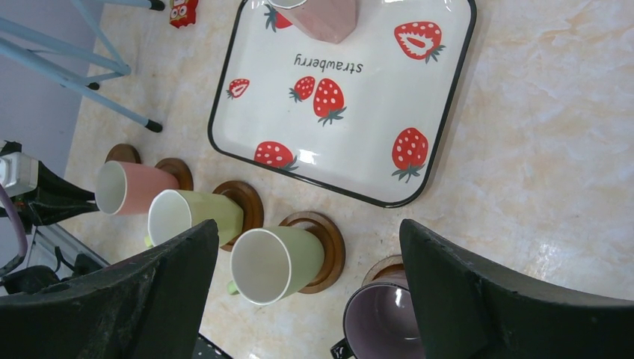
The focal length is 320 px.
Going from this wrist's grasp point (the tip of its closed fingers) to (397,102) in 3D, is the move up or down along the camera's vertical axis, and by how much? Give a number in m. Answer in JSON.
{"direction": "up", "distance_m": 0.118}

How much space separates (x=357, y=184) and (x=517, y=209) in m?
0.179

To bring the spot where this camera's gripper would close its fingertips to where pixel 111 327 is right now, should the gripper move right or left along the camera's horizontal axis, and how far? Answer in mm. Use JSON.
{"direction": "left", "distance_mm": 41}

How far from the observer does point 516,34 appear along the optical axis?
0.346 m

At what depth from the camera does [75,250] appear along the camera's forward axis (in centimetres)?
71.1

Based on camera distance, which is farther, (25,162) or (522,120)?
(25,162)

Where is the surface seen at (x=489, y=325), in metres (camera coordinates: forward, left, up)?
(0.074, -0.040, -0.033)

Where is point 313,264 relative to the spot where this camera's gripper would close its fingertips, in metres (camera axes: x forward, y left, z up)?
(0.235, 0.000, -0.078)

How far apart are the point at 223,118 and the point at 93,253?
44.2cm

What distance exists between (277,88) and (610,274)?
1.452 ft

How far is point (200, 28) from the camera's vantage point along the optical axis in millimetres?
574

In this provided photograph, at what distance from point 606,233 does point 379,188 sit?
0.735ft

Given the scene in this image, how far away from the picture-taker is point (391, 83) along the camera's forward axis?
1.324 feet

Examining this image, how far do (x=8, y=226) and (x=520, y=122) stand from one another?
3.417 feet

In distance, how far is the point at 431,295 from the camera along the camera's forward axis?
110 mm

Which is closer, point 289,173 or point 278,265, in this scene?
point 278,265

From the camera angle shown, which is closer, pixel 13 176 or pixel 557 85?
pixel 557 85

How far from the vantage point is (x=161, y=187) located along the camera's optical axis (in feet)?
1.718

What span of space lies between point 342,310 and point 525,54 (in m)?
0.365

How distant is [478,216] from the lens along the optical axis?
1.156ft

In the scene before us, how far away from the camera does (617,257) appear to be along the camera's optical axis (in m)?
0.297

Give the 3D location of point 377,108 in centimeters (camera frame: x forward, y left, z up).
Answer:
(41.0, -7.6, 9.3)

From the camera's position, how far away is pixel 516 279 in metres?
0.081

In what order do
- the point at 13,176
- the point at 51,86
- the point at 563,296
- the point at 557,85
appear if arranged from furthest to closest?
the point at 51,86 → the point at 13,176 → the point at 557,85 → the point at 563,296

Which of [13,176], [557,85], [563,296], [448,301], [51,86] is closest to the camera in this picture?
[563,296]

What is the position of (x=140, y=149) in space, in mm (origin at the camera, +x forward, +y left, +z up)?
(630, 346, 64)

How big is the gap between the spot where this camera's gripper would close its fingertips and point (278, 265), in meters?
0.263
